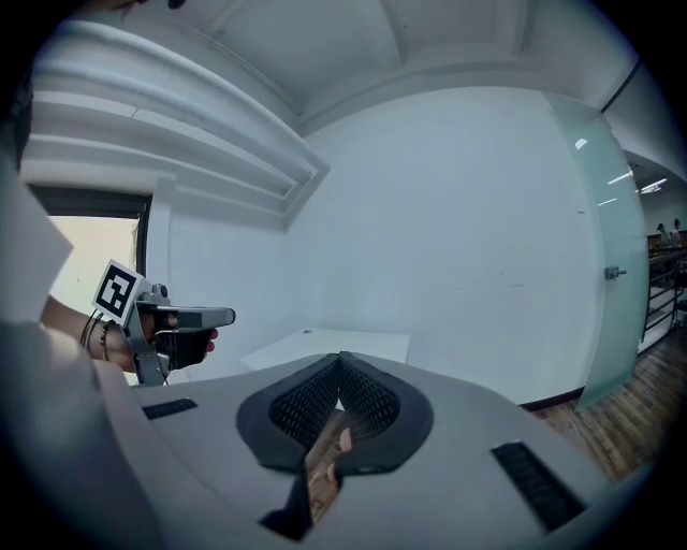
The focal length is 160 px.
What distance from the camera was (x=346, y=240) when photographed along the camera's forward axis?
1130mm

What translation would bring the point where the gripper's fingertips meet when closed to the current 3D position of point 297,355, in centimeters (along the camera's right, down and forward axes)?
(-23.8, 38.7, 69.5)

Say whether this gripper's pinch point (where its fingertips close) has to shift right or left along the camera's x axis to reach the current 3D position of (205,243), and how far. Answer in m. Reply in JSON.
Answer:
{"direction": "left", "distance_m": 0.828}

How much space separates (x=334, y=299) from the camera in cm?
119.4

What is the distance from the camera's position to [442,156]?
2.619 ft

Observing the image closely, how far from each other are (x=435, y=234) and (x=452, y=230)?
104mm

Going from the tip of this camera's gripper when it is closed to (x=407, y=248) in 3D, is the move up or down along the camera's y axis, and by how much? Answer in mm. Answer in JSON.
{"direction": "up", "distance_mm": 202}

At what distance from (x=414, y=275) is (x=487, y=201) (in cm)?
63.1

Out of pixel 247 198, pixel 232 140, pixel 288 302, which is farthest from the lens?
pixel 288 302

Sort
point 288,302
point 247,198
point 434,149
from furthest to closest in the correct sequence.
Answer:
point 288,302 > point 247,198 > point 434,149

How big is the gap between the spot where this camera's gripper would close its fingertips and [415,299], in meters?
0.950

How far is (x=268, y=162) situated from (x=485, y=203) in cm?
144.0

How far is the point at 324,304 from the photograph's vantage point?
4.049 ft

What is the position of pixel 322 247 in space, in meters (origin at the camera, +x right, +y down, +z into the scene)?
(-0.159, -0.194, 1.220)

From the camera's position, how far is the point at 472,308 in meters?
0.784

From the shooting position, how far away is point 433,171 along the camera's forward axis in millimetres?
838

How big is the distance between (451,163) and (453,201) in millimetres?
255

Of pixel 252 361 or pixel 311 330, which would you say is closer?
pixel 252 361

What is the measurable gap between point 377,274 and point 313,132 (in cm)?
142.1

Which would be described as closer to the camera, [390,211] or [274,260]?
[390,211]

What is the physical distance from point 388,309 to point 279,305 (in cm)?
84.4

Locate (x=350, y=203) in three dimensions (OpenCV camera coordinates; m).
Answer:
(0.050, -0.495, 1.101)

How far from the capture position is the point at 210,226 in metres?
0.835

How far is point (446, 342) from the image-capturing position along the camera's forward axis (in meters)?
0.854

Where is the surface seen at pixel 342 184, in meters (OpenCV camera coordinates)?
(-0.004, -0.661, 1.119)

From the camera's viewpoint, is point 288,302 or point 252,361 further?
point 288,302

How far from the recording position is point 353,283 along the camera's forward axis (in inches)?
44.05
